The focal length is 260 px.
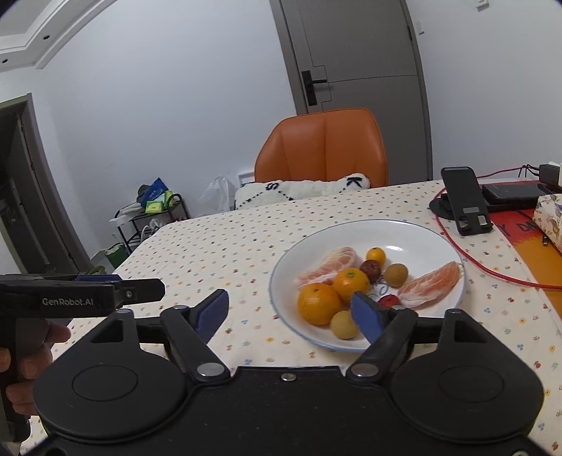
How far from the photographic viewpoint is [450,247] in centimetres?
24.8

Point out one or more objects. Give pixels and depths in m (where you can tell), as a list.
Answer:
- tissue box (551, 218)
- small red fruit (389, 301)
- white plate (432, 242): 0.274 m

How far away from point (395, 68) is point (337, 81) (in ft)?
1.319

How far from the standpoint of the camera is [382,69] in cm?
136.0

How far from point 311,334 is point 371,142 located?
0.629 m

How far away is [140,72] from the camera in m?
1.469

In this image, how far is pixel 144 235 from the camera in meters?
1.779

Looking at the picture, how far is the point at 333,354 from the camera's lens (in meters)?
0.219

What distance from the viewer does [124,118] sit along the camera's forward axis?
1650 mm

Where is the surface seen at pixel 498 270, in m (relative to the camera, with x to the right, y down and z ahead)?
(0.253, 0.047, 0.238)

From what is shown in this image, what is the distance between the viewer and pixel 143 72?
147.2cm

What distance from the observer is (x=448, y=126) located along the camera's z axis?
3.988 feet

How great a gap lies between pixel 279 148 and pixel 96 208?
7.312ft

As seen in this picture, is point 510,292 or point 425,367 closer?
point 425,367

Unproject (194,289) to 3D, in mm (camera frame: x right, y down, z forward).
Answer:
(-137, 84, 357)

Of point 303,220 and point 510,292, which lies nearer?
point 510,292

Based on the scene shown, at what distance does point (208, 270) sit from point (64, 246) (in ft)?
9.287

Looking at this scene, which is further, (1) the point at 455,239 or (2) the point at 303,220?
(2) the point at 303,220
